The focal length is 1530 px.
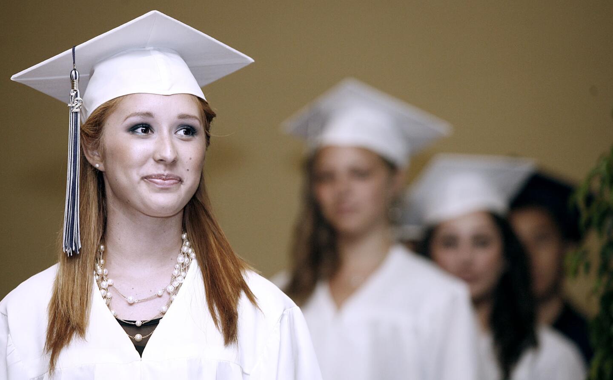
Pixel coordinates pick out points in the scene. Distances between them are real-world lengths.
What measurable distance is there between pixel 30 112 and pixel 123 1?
2.63ft

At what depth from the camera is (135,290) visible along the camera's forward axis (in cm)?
374

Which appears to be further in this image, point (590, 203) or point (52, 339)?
point (590, 203)

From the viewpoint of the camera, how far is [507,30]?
379 inches

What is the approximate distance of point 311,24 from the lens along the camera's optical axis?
9.32m

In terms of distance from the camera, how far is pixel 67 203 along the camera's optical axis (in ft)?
12.1

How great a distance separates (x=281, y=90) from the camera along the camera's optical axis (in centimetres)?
924

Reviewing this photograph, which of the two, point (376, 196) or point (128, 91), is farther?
point (376, 196)

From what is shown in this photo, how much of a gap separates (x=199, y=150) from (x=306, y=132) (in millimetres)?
5377

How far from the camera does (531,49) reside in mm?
9656

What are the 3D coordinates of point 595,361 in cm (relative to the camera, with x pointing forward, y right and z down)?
(664, 126, 75)

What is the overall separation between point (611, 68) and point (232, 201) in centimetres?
263

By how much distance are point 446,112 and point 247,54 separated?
1.36 metres

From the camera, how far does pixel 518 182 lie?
9.32 m

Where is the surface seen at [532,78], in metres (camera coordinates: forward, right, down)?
(9.64, 1.42, -0.70)

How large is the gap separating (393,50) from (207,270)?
579 centimetres

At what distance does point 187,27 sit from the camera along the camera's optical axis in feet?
12.3

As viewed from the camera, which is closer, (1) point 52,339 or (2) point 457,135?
(1) point 52,339

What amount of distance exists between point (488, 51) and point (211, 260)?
6012 millimetres

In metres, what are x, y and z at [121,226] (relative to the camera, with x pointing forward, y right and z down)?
(3.79, -0.46, 0.09)

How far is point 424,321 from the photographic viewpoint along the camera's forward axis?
27.8ft
